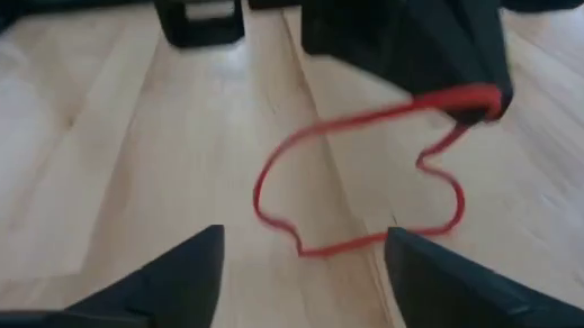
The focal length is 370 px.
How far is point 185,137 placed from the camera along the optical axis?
25.2 cm

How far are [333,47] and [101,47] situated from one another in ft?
1.074

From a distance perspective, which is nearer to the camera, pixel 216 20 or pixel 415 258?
pixel 415 258

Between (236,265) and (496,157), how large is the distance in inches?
6.53

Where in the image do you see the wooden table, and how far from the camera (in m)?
(89, 165), 0.233 m

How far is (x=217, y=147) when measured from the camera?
24.1cm

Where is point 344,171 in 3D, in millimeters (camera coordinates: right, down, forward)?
(31, 4, 218)

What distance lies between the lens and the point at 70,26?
0.431m

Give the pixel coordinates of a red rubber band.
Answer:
(371, 175)

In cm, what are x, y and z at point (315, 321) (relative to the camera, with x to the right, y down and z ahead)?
(1.0, 6.6, 14.9)

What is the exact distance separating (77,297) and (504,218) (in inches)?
8.34

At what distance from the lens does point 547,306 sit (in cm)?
6.3

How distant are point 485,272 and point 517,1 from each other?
143 mm

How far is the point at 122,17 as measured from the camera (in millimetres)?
445

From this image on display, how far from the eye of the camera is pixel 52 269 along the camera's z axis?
0.567 feet

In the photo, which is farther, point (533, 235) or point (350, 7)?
point (533, 235)

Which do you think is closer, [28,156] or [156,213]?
[156,213]

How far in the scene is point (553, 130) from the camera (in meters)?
0.239

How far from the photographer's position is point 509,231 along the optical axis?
18.0 cm
